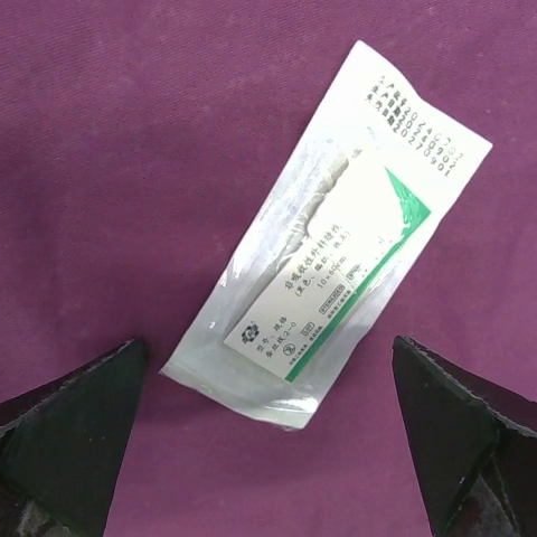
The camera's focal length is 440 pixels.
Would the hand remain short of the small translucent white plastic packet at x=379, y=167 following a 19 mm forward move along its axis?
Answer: Yes
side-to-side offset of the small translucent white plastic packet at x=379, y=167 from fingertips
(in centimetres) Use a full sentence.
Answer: Centering the tool tip on the small translucent white plastic packet at x=379, y=167 calls for a sideways translation of 3.7 cm to the right.
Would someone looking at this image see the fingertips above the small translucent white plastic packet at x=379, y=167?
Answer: No.
